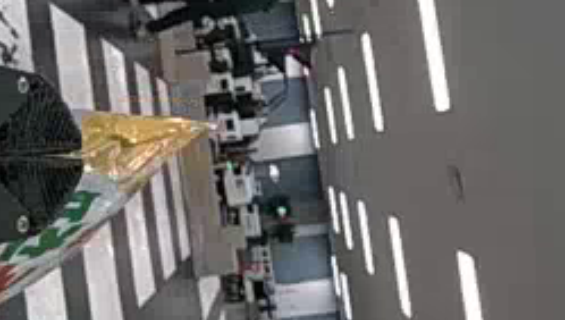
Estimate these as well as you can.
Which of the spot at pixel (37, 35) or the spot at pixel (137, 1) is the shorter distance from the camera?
The spot at pixel (37, 35).

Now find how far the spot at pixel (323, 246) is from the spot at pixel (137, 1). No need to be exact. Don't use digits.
One thousand fifty-two centimetres.

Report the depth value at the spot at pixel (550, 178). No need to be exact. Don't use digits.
Two hundred seventy-four centimetres.

